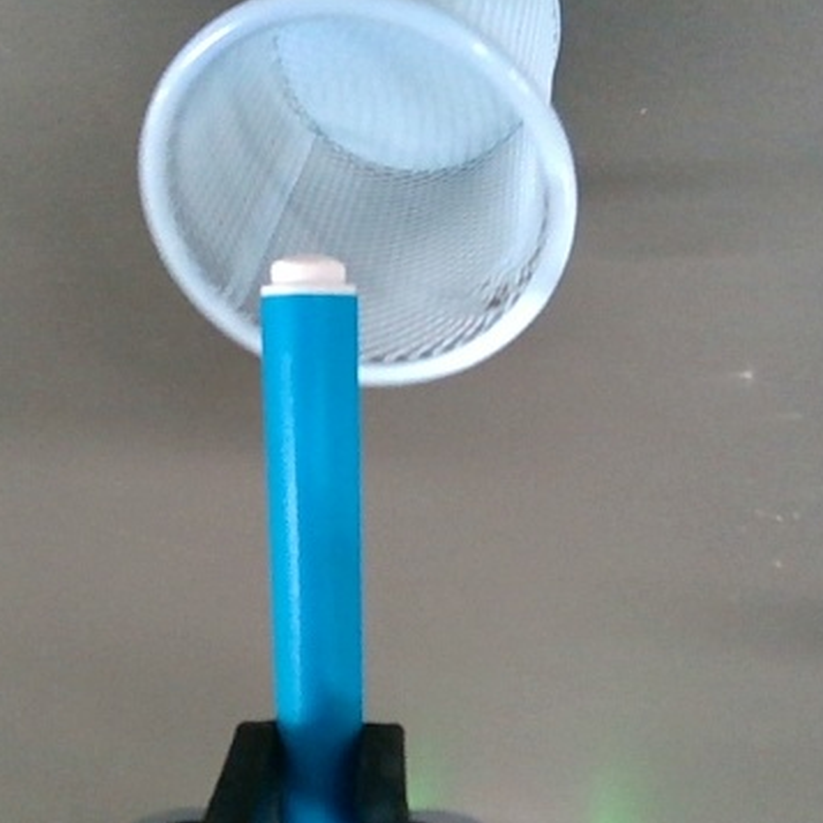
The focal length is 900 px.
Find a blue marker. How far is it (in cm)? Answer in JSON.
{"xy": [310, 303], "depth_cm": 13.1}
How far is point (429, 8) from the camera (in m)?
0.153
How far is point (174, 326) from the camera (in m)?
0.346
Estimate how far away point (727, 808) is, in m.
0.521
